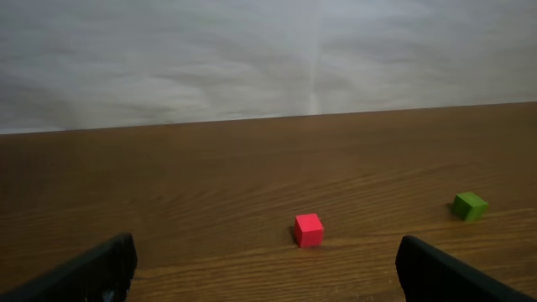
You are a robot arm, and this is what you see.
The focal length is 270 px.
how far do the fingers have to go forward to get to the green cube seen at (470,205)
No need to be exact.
~23 cm.
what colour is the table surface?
Brown
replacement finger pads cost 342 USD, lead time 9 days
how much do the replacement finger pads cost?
342 USD
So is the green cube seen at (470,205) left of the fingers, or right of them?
Right.
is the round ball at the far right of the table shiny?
It's a cube, not a ball
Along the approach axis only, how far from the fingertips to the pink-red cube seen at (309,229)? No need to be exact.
~17 cm.
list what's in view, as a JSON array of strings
["pink-red cube", "green cube", "wood-grain table", "white wrinkled sheet", "two black gripper fingers"]
